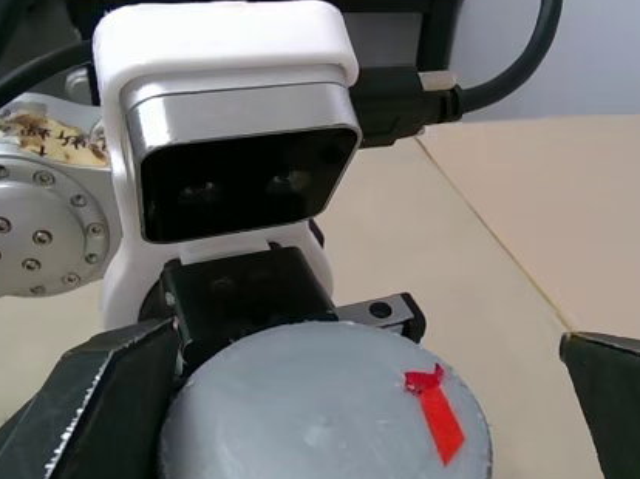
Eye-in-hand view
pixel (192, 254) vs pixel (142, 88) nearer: pixel (142, 88)
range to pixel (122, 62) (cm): 10.9
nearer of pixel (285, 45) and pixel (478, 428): pixel (478, 428)
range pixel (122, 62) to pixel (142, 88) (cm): 0.6
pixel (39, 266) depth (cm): 20.1
